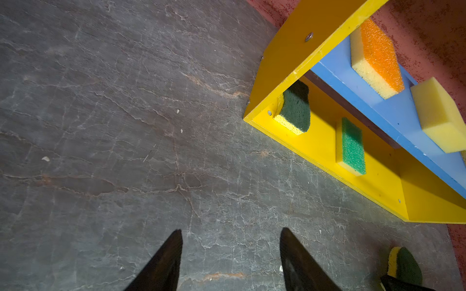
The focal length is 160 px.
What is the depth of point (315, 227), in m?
0.289
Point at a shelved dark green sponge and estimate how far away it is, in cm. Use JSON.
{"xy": [293, 110], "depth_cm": 30.7}
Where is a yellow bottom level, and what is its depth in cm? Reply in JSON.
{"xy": [398, 183], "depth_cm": 45.1}
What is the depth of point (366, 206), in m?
0.375
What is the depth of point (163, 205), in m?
0.195
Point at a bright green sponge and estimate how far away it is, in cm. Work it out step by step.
Pixel: (350, 148)
Opposite edges: (347, 118), (351, 172)
Size in the image = sqrt((351 - 347)^2 + (172 - 118)^2) = 54 px
Physical size ≈ 12.1 cm
Distance = focal length * physical size / size in the image = 160 * 12.1 / 54 = 35.9 cm
